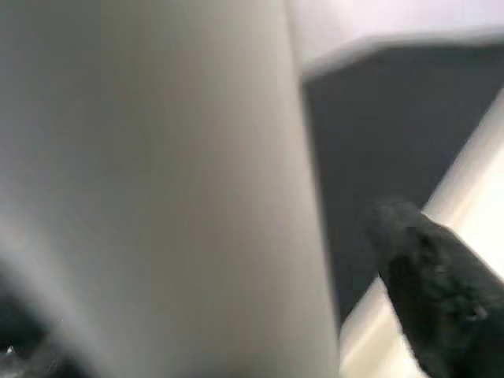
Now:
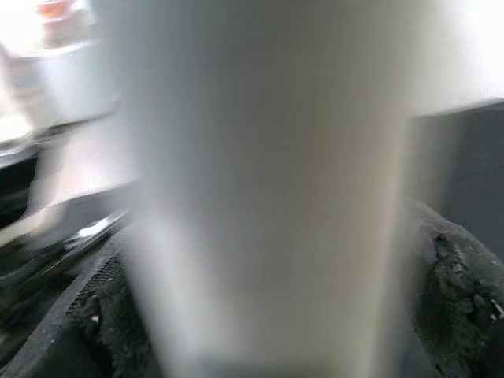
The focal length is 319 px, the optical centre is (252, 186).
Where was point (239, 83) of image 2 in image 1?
out of view
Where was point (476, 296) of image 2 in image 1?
moved
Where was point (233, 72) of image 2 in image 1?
out of view
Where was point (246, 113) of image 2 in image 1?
out of view
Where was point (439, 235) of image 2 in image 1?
moved
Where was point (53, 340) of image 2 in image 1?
out of view
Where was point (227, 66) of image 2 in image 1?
out of view
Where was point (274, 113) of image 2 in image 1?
out of view
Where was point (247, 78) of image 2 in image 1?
out of view
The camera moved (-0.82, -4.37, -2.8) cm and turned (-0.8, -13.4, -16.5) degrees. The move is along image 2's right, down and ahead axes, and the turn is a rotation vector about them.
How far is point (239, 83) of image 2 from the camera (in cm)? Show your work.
Same point in image 1: out of view, so can't triangulate
Depth by eye: about 4.3 cm
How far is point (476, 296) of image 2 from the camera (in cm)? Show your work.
Same point in image 1: it moved, so can't triangulate
Depth by eye: about 5.9 cm
